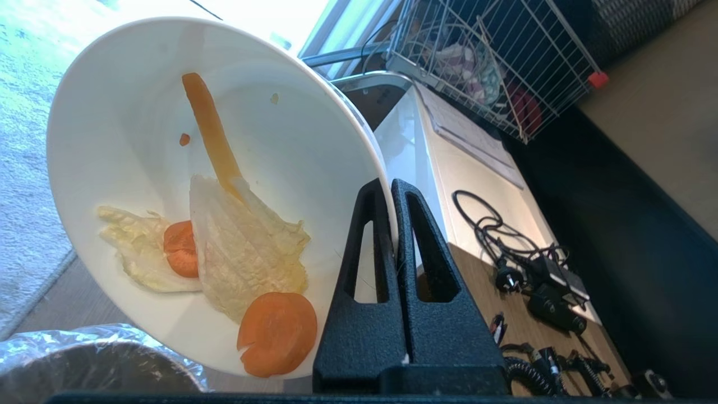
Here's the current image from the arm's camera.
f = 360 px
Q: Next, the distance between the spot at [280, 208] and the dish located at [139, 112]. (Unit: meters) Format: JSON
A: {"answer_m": 0.078}
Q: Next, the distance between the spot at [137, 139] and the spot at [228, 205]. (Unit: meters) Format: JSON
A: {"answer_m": 0.052}
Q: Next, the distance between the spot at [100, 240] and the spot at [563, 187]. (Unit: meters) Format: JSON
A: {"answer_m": 1.025}
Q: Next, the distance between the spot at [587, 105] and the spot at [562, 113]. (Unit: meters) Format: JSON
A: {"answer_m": 0.060}
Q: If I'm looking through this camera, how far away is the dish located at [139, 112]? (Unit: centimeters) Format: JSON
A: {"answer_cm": 16.4}
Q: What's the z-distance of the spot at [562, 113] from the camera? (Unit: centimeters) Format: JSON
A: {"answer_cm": 98.7}
